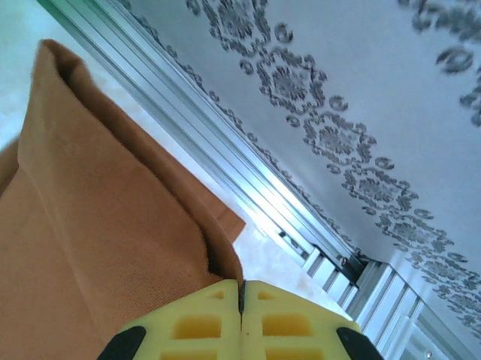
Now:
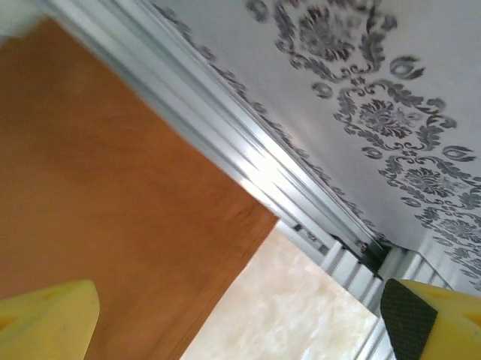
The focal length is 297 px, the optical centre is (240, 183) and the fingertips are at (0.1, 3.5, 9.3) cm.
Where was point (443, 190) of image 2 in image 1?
[385, 195]
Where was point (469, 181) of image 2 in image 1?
[398, 185]
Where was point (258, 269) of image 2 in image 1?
[246, 260]
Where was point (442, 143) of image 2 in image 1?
[373, 156]
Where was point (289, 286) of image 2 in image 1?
[273, 278]
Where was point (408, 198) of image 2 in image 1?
[366, 207]
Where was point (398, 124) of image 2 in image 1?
[344, 143]
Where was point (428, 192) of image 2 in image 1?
[377, 199]
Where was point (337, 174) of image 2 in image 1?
[315, 191]
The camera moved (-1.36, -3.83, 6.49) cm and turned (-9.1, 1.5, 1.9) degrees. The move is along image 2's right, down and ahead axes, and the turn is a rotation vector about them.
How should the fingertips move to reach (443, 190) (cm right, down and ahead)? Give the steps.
Same point in image 1: (385, 195)
Lens distortion: small
With the camera's turn undone = (385, 195) rotated by (9.1, -1.5, -1.9) degrees = (376, 143)
Parallax in x = 376 − 443 = -67 px
Pixels from centre = 376 − 240 = 136 px
Depth = (focal length × move right − pixels from centre × move ahead) ÷ parallax = (297 × (-1.36) − 136 × 6.49) ÷ (-67) = (-403.92 − 882.64) ÷ (-67) = -1286.56 ÷ (-67) = 19.2 cm
Right of the camera ≈ 13.3 cm
Down from the camera ≈ 0.5 cm
Offset = (right, down, depth) − fingertips = (13.3, 0.5, 19.2) − (0.1, 3.5, 9.3) = (13.2, -3.0, 9.9) cm
Between the fingers? no
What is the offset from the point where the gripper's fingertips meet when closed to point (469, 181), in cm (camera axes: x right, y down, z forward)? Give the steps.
Same point in image 1: (398, 185)
Lens distortion: small
With the camera's turn undone = (398, 185) rotated by (9.1, -1.5, -1.9) degrees = (389, 133)
Parallax in x = 389 − 469 = -80 px
Pixels from centre = 389 − 240 = 149 px
Depth = (focal length × move right − pixels from centre × move ahead) ÷ parallax = (297 × (-1.36) − 149 × 6.49) ÷ (-80) = (-403.92 − 967.01) ÷ (-80) = -1370.93 ÷ (-80) = 17.1 cm
Right of the camera ≈ 13.4 cm
Down from the camera ≈ -0.1 cm
Offset = (right, down, depth) − fingertips = (13.4, -0.1, 17.1) − (0.1, 3.5, 9.3) = (13.3, -3.6, 7.8) cm
Between the fingers? no
